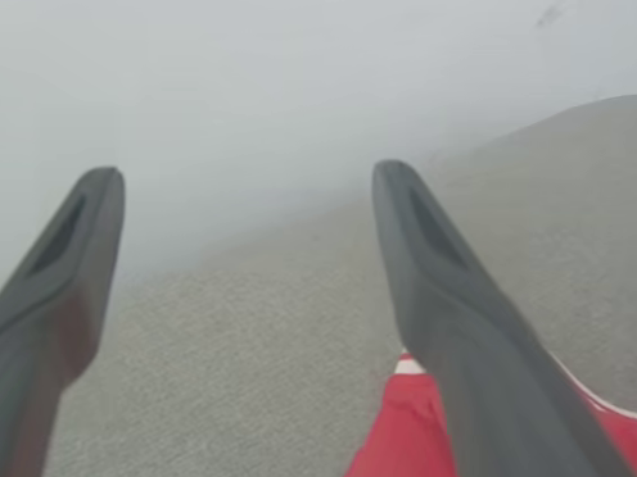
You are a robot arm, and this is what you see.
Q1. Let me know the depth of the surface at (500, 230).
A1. I'd estimate 0.442 m.

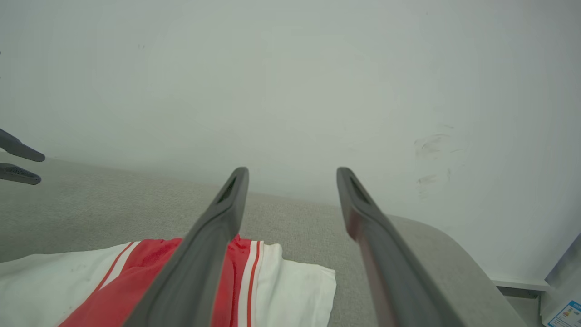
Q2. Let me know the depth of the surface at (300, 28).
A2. I'd estimate 0.482 m.

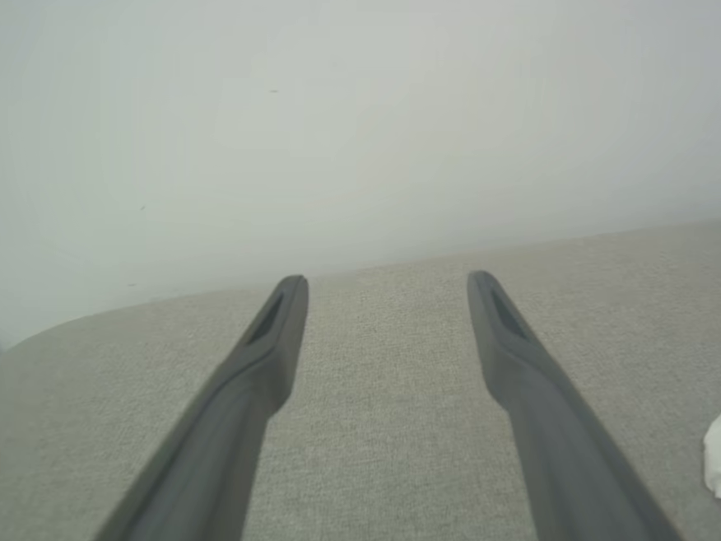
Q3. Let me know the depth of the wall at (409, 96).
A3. I'd estimate 0.481 m.

